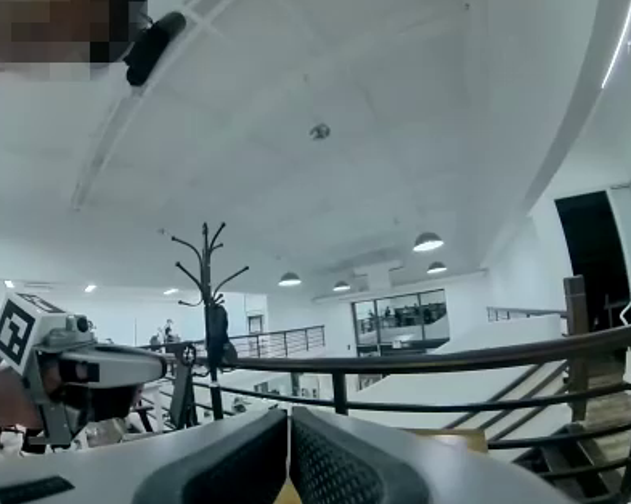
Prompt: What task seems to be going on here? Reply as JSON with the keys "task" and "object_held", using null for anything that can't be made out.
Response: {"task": null, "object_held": null}

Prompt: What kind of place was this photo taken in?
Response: A large white indoor space with railings

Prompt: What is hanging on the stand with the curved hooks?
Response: A dark bag or garment

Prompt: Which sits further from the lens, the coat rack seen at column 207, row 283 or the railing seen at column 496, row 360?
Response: the coat rack

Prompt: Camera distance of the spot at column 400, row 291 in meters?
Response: 6.70 meters

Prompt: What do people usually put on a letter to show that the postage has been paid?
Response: A stamp

